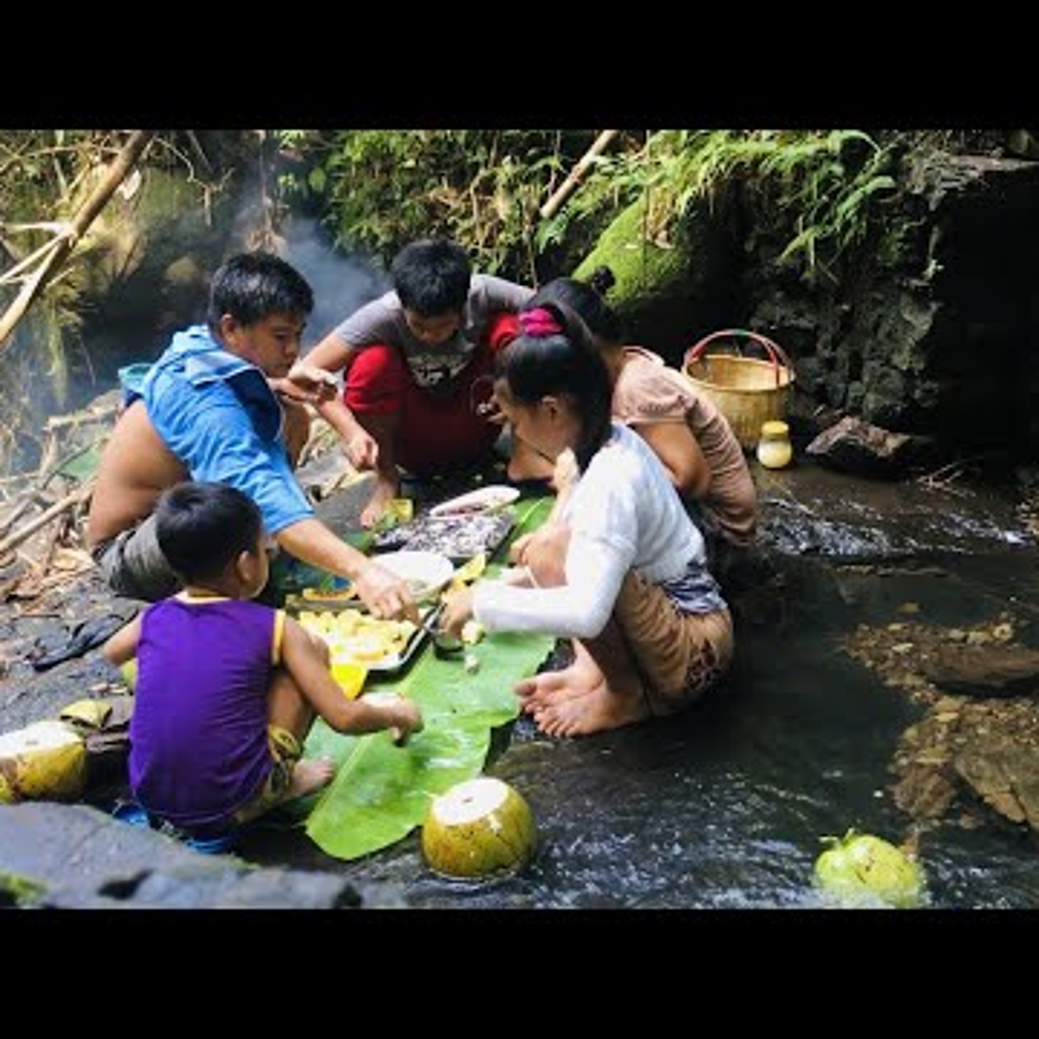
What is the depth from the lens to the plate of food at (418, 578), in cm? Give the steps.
Edge pixels: (374, 562), (452, 562)
Real size across the view ≈ 35.0 cm
Apparent size = 452 − 374 = 78 px
Focal length ≈ 1150 px
Depth = focal length × real size / apparent size = 1150 × 35.0 / 78 = 516.0 cm
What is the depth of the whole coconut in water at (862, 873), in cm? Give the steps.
Edge pixels: (813, 863), (926, 890)
Real size across the view ≈ 33.9 cm
Apparent size = √((926 − 813)² + (890 − 863)²) = 116 px
Depth = focal length × real size / apparent size = 1150 × 33.9 / 116 = 336.1 cm
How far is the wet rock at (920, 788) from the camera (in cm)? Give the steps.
Edge pixels: (890, 789), (957, 789)
Real size across the view ≈ 22.8 cm
Apparent size = 957 − 890 = 67 px
Depth = focal length × real size / apparent size = 1150 × 22.8 / 67 = 391.3 cm
